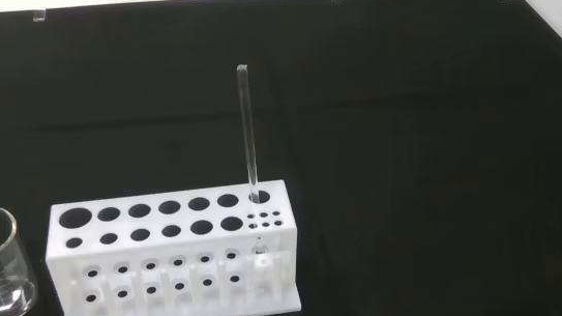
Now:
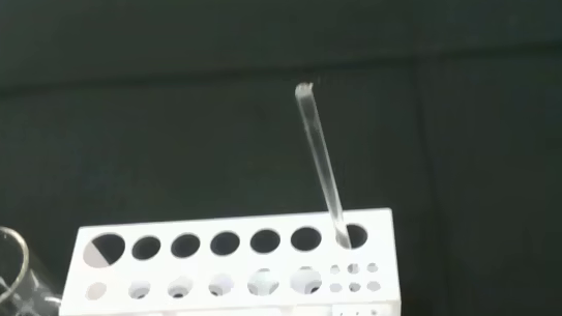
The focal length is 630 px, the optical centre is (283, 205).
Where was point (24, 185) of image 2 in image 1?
out of view
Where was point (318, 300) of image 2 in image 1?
[242, 233]
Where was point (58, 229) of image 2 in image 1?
hidden
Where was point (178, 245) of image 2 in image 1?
[134, 210]
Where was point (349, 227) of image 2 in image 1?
[258, 191]
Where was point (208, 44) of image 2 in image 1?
[122, 102]
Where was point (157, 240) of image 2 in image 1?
[117, 209]
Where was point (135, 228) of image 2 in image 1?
[97, 203]
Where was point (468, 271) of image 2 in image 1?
[336, 235]
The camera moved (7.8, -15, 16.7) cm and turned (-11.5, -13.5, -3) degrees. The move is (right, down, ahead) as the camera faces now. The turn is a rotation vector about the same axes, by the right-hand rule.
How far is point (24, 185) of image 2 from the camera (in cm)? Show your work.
Same point in image 1: out of view, so can't triangulate
Depth ≈ 61.6 cm
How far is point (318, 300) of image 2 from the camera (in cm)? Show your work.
Same point in image 1: (242, 233)
Lens distortion: small
With the camera's turn undone = (242, 233) rotated by (11.5, 13.5, 3) degrees = (394, 106)
Disparity in y = 106 − 300 = -194 px
Pixels from centre = 106 − 205 = -99 px
Depth = (focal length × move down − pixels from centre × move ahead) ÷ disparity = (630 × (-15) − (-99) × 16.7) ÷ (-194) = (-9450 − (-1653.3)) ÷ (-194) = -7796.7 ÷ (-194) = 40.2 cm
